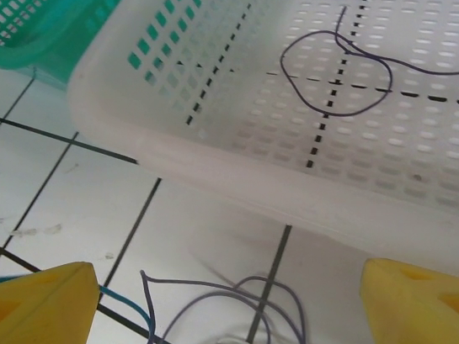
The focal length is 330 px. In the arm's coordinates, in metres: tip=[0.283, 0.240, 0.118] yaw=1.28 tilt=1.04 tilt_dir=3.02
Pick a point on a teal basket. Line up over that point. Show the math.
Teal basket: pixel (29, 8)
Spot straight below the gripper: (281, 318)
Error right in the picture ~ -0.249 m
Error up in the picture ~ 0.324 m
Picture right, in the arm's axes = (cos(yaw), sin(yaw)) = (cos(1.28), sin(1.28)) = (0.287, 0.958)
Picture up, in the arm's axes = (-sin(yaw), cos(yaw)) = (-0.958, 0.287)
Move = error right * picture right + error up * picture up = -0.249 * (0.287, 0.958) + 0.324 * (-0.958, 0.287) = (-0.382, -0.146) m
Goal = tip + move = (0.283, 0.240) + (-0.382, -0.146) = (-0.099, 0.094) m
Length of the move = sqrt((-0.382)**2 + (-0.146)**2) = 0.409 m
Lined up before moving (within 0.02 m)? 0.409 >= 0.02, so no
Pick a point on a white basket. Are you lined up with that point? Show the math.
White basket: pixel (391, 179)
Spot straight below the gripper: (281, 318)
Error right in the picture ~ 0.072 m
Error up in the picture ~ 0.072 m
Picture right, in the arm's axes = (cos(yaw), sin(yaw)) = (cos(1.28), sin(1.28)) = (0.287, 0.958)
Picture up, in the arm's axes = (-sin(yaw), cos(yaw)) = (-0.958, 0.287)
Move = error right * picture right + error up * picture up = 0.072 * (0.287, 0.958) + 0.072 * (-0.958, 0.287) = (-0.048, 0.090) m
Goal = tip + move = (0.283, 0.240) + (-0.048, 0.090) = (0.235, 0.330) m
Length of the move = sqrt((-0.048)**2 + 0.090**2) = 0.102 m
Lined up (within 0.02 m)? 0.102 >= 0.02, so no
